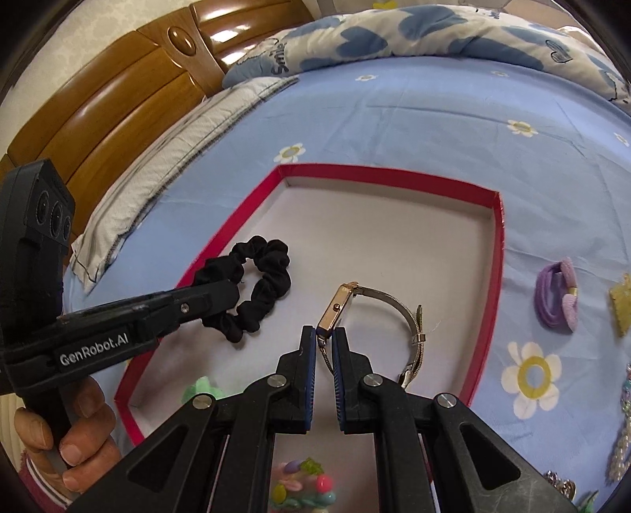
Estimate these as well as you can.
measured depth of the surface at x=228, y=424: 0.06 m
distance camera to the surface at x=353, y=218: 0.20 m
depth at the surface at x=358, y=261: 0.17 m
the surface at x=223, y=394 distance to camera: 0.14 m
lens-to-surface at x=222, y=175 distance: 0.33 m
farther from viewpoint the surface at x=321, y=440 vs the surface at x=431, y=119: the surface at x=431, y=119
